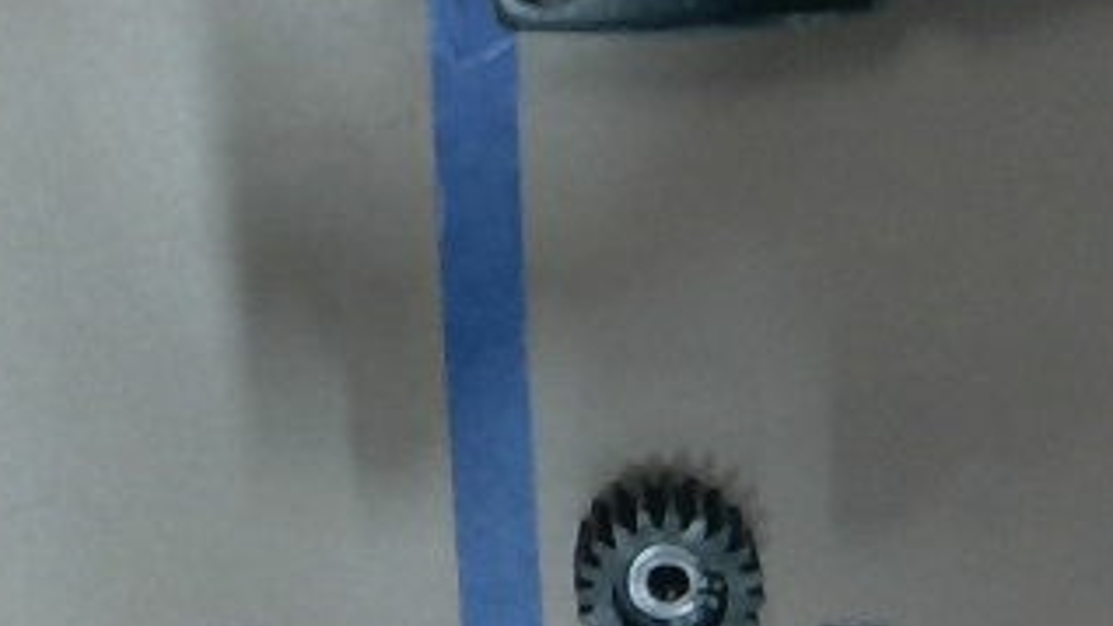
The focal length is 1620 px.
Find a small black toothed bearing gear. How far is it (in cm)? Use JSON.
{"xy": [670, 585], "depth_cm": 18.9}
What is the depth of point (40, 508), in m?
0.203
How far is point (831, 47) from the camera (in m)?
0.180
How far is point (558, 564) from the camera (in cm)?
19.7
